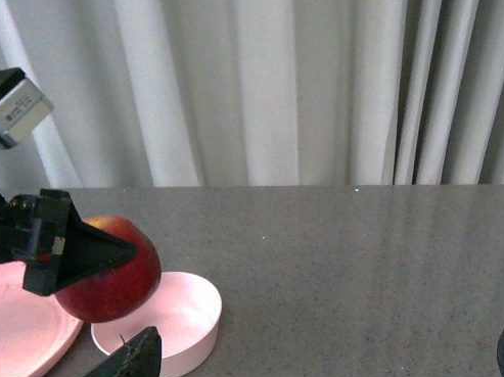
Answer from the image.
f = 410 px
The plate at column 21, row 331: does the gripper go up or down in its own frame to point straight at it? down
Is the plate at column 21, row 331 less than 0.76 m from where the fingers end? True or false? true
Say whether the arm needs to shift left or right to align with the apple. left
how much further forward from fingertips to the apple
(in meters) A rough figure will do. 0.18 m
